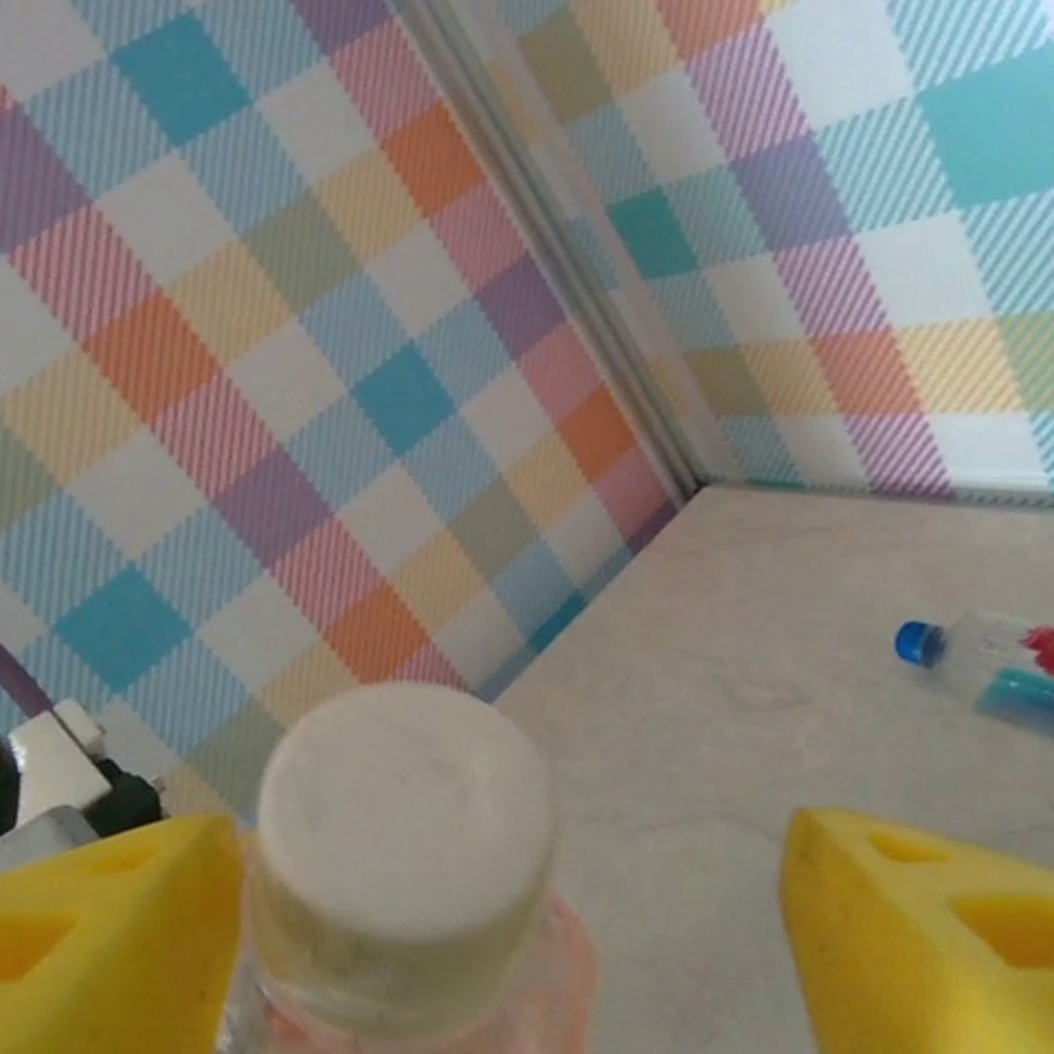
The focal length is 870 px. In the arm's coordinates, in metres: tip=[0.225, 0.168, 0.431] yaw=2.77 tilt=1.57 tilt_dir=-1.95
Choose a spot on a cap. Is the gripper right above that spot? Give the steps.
Cap: pixel (409, 813)
Where the gripper would land: (510, 855)
Error right in the picture: about -0.002 m
Error up in the picture: about -0.006 m (as if seen from straight overhead; perspective puts the point's pixel above the landing spot)
Picture right, in the arm's axes = (cos(yaw), sin(yaw)) = (cos(2.77), sin(2.77)) = (-0.932, 0.363)
Picture up, in the arm's axes = (-sin(yaw), cos(yaw)) = (-0.363, -0.932)
Move = error right * picture right + error up * picture up = -0.002 * (-0.932, 0.363) + (-0.006) * (-0.363, -0.932) = (0.004, 0.005) m
Target = tip + move = (0.225, 0.168) + (0.004, 0.005) = (0.229, 0.173) m
Length of the move = sqrt(0.004^2 + 0.005^2) = 0.006 m
Lined up (within 0.02 m)? 0.006 < 0.02, so yes
